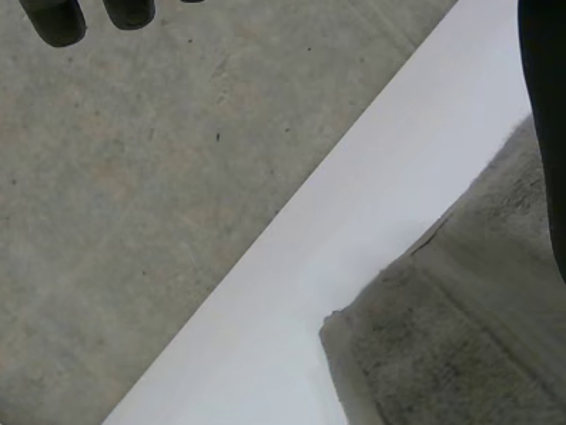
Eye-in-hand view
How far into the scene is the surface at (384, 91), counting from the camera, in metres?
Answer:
0.587 metres
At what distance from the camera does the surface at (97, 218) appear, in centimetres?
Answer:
56.3 centimetres
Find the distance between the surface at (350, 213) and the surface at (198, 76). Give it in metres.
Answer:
0.224 metres
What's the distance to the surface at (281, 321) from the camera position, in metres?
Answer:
0.418 metres
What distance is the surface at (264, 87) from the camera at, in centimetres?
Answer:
57.3 centimetres
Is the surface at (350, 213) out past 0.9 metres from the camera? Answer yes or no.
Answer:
no
